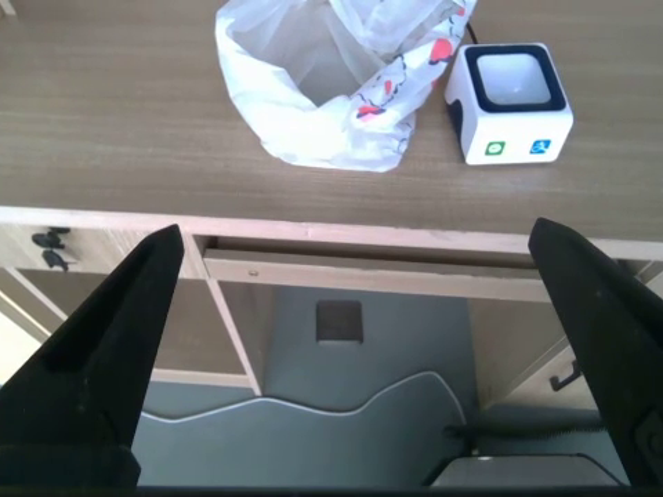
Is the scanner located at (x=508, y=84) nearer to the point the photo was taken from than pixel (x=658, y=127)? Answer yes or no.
yes
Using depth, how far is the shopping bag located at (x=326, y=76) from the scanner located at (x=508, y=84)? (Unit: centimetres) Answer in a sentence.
The vector from the shopping bag located at (x=326, y=76) to the scanner located at (x=508, y=84) has a length of 19.7 centimetres.
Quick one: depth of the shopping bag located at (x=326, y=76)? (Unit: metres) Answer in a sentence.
The shopping bag located at (x=326, y=76) appears at a camera distance of 0.525 metres.
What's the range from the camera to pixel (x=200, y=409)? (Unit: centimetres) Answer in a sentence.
From the viewpoint of this photo, pixel (x=200, y=409) is 99.9 centimetres away.
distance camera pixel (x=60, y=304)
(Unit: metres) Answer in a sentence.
Along the camera's viewing axis, pixel (x=60, y=304) is 0.682 metres out.
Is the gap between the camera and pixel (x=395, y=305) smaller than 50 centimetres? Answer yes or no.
no
